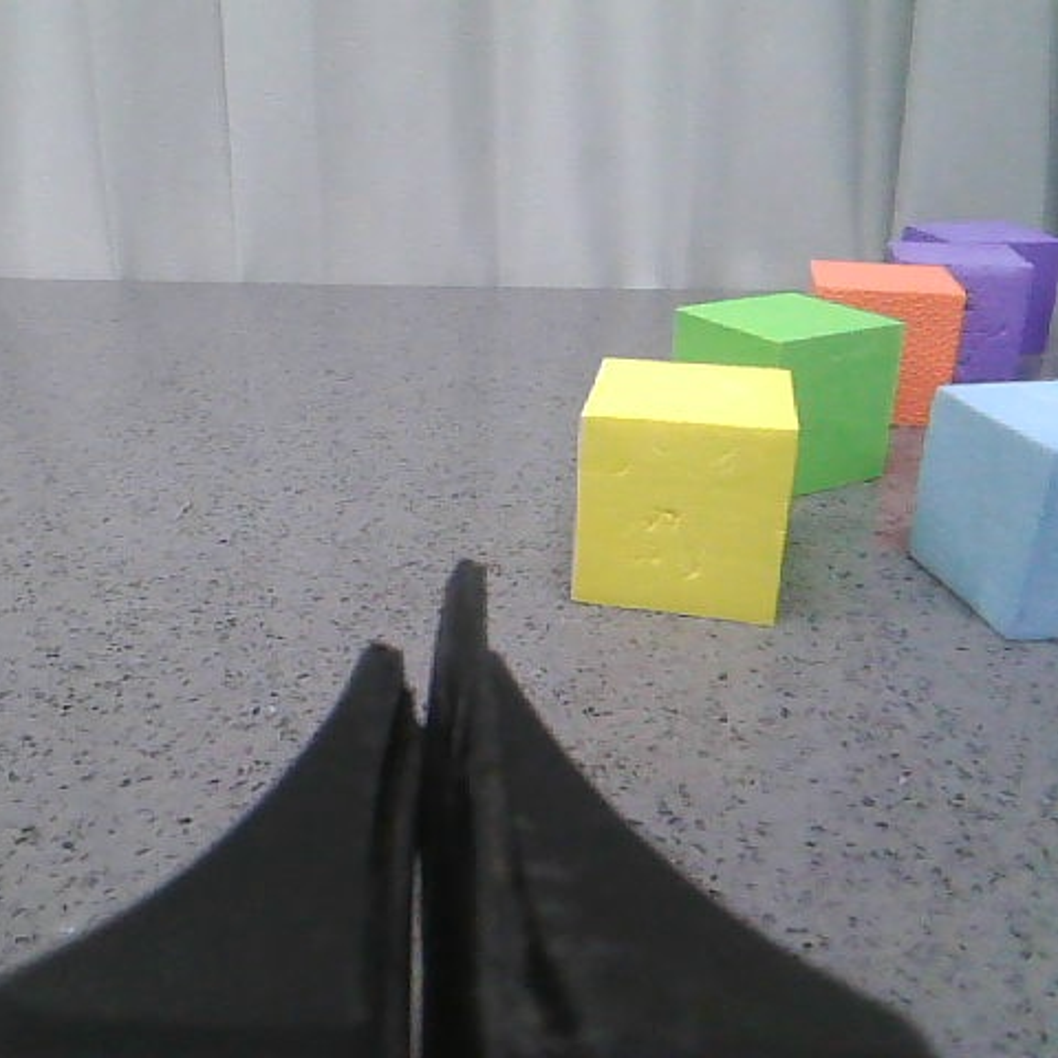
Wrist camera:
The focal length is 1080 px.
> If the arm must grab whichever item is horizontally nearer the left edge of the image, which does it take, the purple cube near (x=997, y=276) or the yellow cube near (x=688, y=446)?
The yellow cube.
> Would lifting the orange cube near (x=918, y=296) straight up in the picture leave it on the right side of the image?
Yes.
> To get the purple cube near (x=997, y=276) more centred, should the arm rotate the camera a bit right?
Yes.
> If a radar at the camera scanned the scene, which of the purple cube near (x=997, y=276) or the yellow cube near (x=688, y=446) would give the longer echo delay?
The purple cube.
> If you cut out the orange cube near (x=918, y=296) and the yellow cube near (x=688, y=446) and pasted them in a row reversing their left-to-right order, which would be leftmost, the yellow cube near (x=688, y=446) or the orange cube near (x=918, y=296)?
The orange cube.
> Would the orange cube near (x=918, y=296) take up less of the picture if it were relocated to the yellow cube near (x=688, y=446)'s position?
No.
